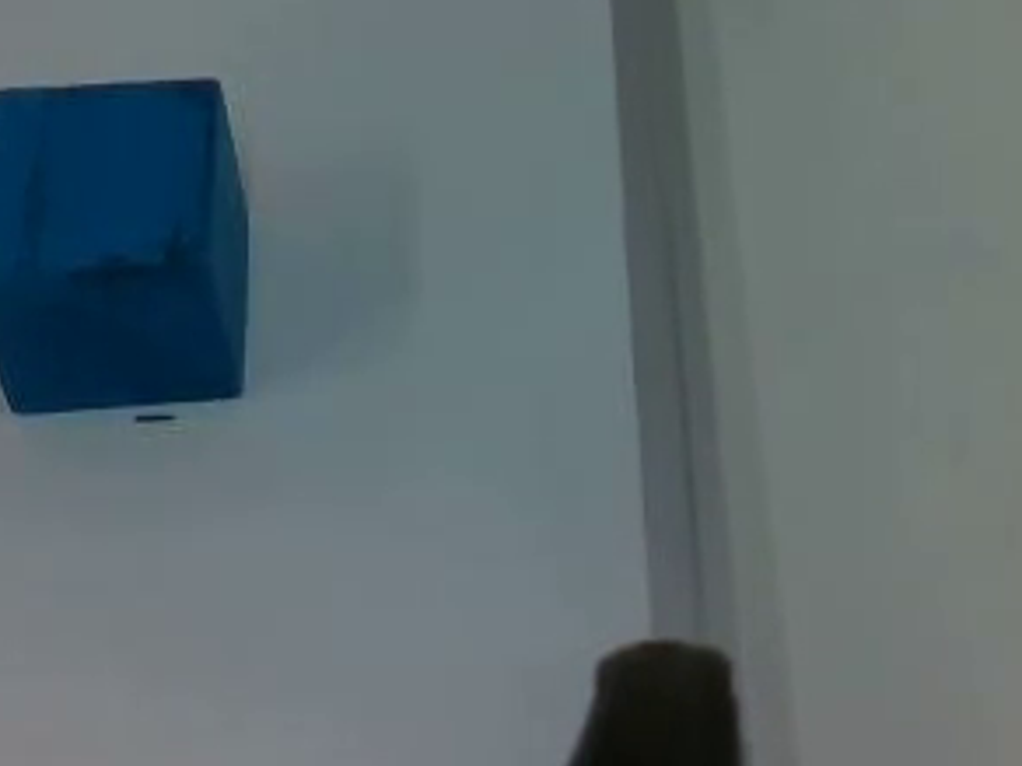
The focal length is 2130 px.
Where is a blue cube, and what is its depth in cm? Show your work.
Position in the image: (103, 267)
Opposite edges: (97, 84), (111, 406)
Span in the image = √((111 - 97)² + (406 - 84)²) = 322 px
Actual span ≈ 6.7 cm
Distance = focal length × actual span / span in the image = 2130 × 6.7 / 322 = 44.3 cm
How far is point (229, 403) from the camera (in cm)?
45.4
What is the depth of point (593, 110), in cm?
50.8
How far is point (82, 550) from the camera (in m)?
0.432
